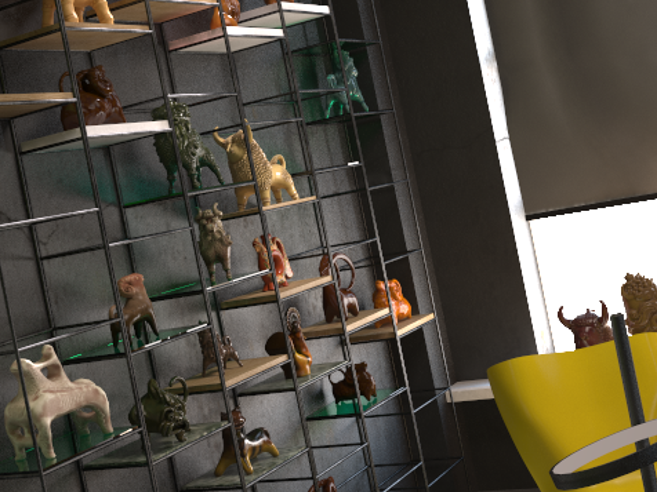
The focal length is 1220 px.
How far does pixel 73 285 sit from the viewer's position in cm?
389

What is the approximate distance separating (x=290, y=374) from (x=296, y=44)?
1663 mm

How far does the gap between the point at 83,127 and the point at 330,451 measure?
2.23 meters

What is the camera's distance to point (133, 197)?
4.27m

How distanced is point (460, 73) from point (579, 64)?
57cm

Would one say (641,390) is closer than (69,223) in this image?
No

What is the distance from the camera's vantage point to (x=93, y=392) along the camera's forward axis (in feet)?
11.7

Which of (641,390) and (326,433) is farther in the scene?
(326,433)

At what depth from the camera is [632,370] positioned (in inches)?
65.1

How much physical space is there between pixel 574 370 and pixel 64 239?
199 cm

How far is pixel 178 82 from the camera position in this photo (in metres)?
4.66

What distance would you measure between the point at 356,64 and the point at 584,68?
1.06m

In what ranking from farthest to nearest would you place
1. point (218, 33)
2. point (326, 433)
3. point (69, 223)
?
point (326, 433) → point (218, 33) → point (69, 223)

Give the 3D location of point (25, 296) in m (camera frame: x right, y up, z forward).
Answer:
(-0.92, -0.16, 3.67)

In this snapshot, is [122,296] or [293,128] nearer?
[122,296]

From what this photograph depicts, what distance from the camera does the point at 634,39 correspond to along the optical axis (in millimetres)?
5663

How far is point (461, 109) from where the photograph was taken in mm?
6054

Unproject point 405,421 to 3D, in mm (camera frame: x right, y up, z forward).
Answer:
(366, -851, 6038)

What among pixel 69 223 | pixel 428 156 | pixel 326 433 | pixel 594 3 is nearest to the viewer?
pixel 69 223

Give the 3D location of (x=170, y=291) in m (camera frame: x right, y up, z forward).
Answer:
(-0.56, -0.16, 4.33)

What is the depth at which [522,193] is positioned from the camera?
5.99 m

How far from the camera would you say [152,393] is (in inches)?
150

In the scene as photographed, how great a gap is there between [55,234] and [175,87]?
39.6 inches
